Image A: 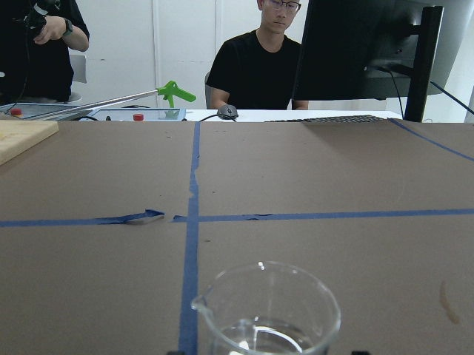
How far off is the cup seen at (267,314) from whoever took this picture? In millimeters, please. 200 mm.
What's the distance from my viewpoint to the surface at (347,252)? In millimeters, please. 268 mm.
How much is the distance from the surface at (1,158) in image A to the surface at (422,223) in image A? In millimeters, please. 474 mm.
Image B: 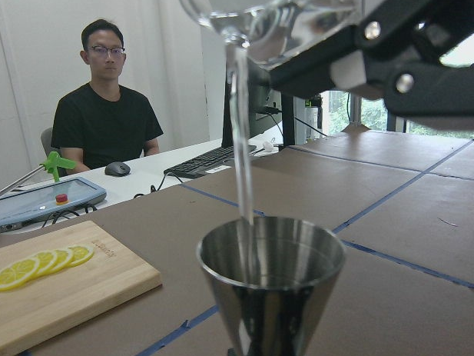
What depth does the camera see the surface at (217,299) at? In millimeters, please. 139 mm.
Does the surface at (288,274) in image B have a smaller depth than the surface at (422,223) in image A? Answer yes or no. Yes.
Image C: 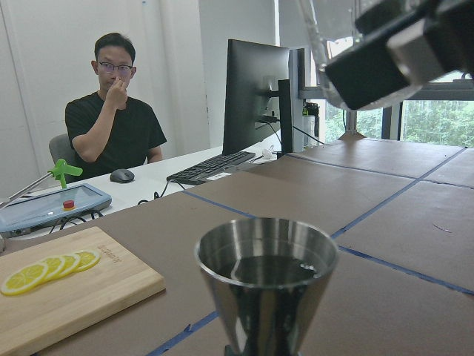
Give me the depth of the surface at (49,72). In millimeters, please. 2286 mm.
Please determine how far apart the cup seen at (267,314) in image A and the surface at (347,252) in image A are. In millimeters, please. 99 mm.
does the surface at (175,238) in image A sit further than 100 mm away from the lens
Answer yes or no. Yes.
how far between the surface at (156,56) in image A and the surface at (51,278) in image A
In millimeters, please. 2391 mm.
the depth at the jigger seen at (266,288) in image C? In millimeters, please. 112 mm.
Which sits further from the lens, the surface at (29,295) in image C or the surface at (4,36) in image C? The surface at (4,36) in image C.
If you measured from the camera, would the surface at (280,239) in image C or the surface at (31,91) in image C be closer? The surface at (280,239) in image C.
